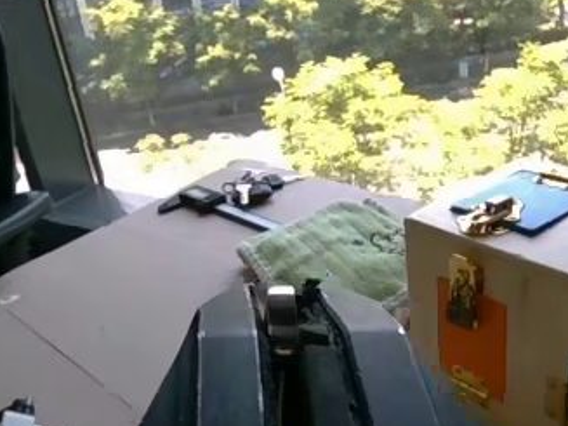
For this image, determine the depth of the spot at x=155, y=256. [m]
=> 0.669 meters.
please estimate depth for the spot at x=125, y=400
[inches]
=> 19.3 inches.
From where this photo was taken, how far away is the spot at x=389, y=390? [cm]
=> 7.0 centimeters.
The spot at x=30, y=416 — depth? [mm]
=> 276 millimeters.
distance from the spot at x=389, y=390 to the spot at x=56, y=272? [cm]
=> 65.2 centimeters.
